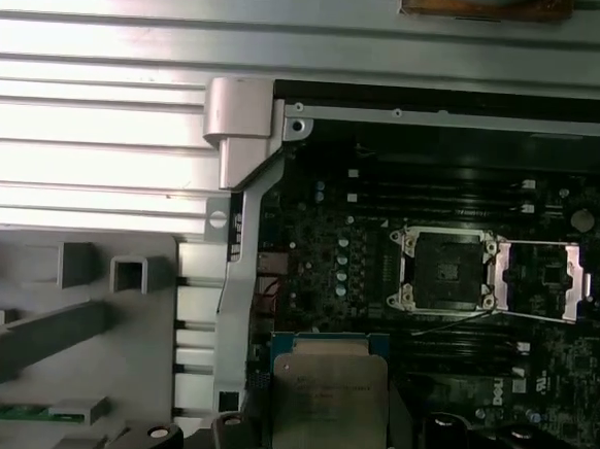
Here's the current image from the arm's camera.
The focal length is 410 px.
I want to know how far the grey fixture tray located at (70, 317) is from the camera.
About 0.316 m from the camera.
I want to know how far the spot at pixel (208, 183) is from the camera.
About 0.378 m from the camera.
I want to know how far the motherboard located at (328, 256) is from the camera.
About 0.350 m from the camera.
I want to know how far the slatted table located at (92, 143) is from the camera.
About 0.381 m from the camera.
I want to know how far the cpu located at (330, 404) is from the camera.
About 0.149 m from the camera.
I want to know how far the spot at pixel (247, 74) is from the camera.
About 0.381 m from the camera.
